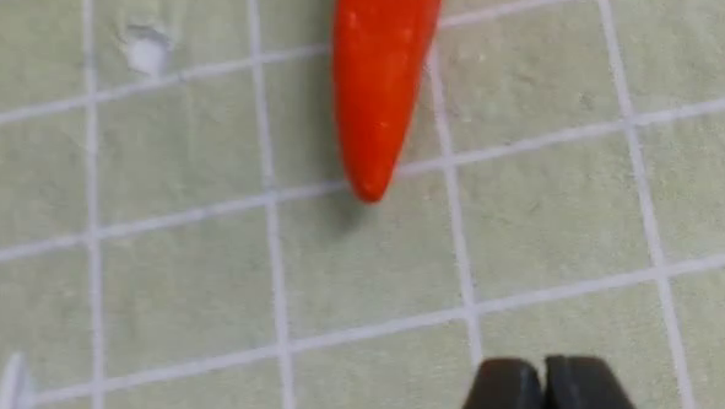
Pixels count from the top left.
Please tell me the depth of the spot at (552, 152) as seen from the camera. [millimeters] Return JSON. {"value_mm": 281}
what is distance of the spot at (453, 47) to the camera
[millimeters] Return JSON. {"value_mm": 296}
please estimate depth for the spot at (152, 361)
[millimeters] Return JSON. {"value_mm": 293}
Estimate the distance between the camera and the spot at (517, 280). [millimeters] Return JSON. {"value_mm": 275}
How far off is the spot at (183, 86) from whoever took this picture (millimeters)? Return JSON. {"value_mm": 313}
